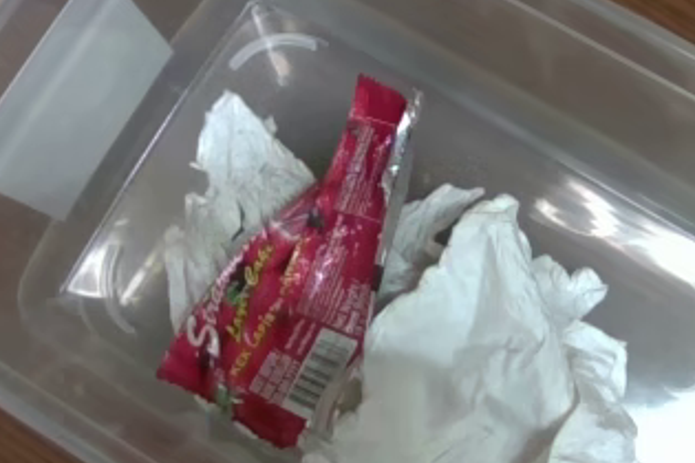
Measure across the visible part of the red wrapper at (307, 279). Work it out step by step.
Physical size ≈ 12.7 cm
Endpoints: (227, 412), (410, 113)
Size in the image = √((410 - 227)² + (412 - 113)²) = 351 px
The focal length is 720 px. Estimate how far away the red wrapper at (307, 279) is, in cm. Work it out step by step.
Distance from the camera = focal length · physical size / size in the image = 720 · 12.7 / 351 = 26.1 cm
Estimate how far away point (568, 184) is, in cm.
30.3
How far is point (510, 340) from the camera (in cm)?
26.0
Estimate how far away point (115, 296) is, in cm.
29.5
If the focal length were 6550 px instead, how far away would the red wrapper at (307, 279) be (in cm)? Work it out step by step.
Distance from the camera = focal length · physical size / size in the image = 6550 · 12.7 / 351 = 237.0 cm
